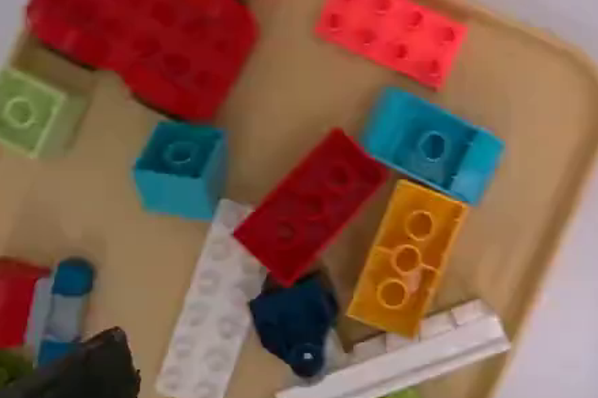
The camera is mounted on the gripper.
* **the orange-yellow brick near (409, 256) lateral offset from jaws:** 14 millimeters to the right
* **offset from gripper axis to the bright red brick near (393, 27):** 8 millimeters to the right; 21 millimeters up
* **the long white brick near (211, 311) or the dark red brick near (310, 207) closer to end-of-arm tool:** the dark red brick
